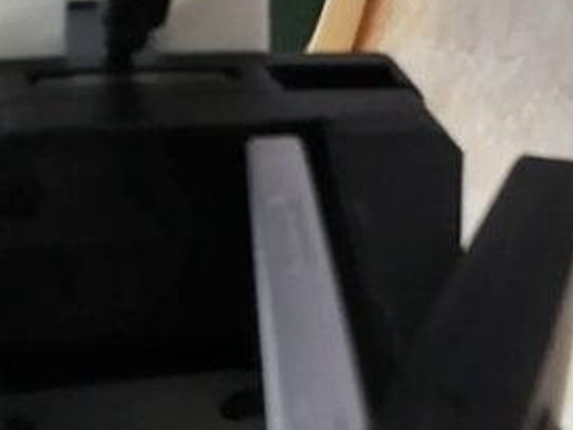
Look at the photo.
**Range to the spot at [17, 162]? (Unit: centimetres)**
14.6 cm

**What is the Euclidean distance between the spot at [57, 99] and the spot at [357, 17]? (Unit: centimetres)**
39.9 cm

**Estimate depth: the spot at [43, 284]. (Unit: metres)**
0.160 m

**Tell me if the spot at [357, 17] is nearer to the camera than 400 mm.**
No

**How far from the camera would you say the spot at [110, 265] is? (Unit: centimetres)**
16.1 cm

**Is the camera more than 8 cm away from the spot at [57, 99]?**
Yes

